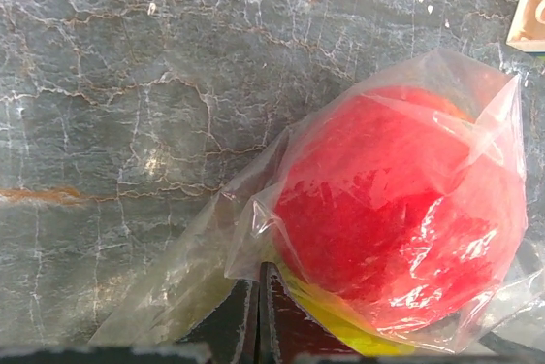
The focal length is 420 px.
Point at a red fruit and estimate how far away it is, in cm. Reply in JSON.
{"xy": [400, 214], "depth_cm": 10.8}
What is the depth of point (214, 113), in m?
0.149
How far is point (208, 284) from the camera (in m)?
0.170
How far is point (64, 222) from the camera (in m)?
0.136
